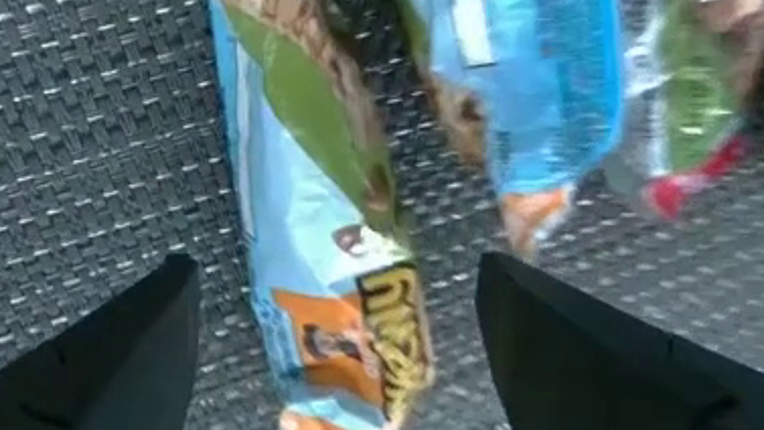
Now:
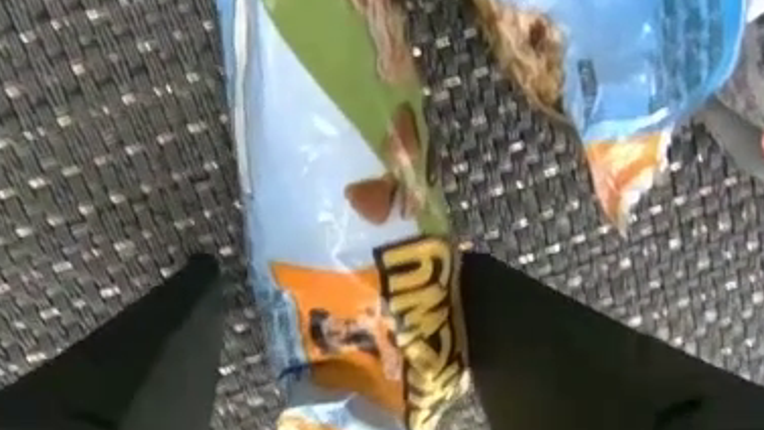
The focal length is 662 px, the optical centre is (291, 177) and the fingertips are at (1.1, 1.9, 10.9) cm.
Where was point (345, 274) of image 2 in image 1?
[334, 298]
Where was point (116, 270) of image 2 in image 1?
[117, 284]
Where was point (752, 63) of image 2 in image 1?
[636, 131]
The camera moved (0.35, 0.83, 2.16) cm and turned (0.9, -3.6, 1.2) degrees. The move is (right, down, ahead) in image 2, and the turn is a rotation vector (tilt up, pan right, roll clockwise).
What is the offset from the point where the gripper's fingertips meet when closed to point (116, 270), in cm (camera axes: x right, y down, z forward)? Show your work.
Same point in image 1: (117, 284)
Lens distortion: small
With the camera's turn undone = (117, 284) rotated by (-0.9, 3.6, -1.2) degrees = (163, 296)
Parallax in x = 163 - 116 = 47 px
Pixels from centre = 163 - 291 = -128 px
Depth = (focal length * move right - pixels from centre * move ahead) / parallax = (662 * 0.35 - (-128) * 2.16) / 47 = (231.7 - (-276.48)) / 47 = 508.18 / 47 = 10.8 cm
Right of the camera = (x - centre x) * depth / focal length = (116 - 291) * 10.8 / 662 = -2.9 cm
Down from the camera = (y - centre y) * depth / focal length = (270 - 177) * 10.8 / 662 = 1.5 cm
Offset = (right, down, depth) - fingertips = (-2.9, 1.5, 10.8) - (1.1, 1.9, 10.9) = (-4.0, -0.4, -0.1) cm
Between the fingers? maybe
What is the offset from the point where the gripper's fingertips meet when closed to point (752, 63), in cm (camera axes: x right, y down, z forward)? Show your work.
Same point in image 1: (636, 131)
Lens distortion: small
With the camera's turn undone = (636, 131) rotated by (-0.9, 3.6, -1.2) degrees = (689, 132)
Parallax in y = 132 - 63 = 69 px
Pixels from centre = 132 - 177 = -45 px
Depth = (focal length * move down - pixels from centre * move ahead) / parallax = (662 * 0.83 - (-45) * 2.16) / 69 = (549.46 - (-97.2)) / 69 = 646.66 / 69 = 9.4 cm
Right of the camera = (x - centre x) * depth / focal length = (752 - 291) * 9.4 / 662 = 6.5 cm
Down from the camera = (y - centre y) * depth / focal length = (63 - 177) * 9.4 / 662 = -1.6 cm
Offset = (right, down, depth) - fingertips = (6.5, -1.6, 9.4) - (1.1, 1.9, 10.9) = (5.4, -3.5, -1.5) cm
Between the fingers? no
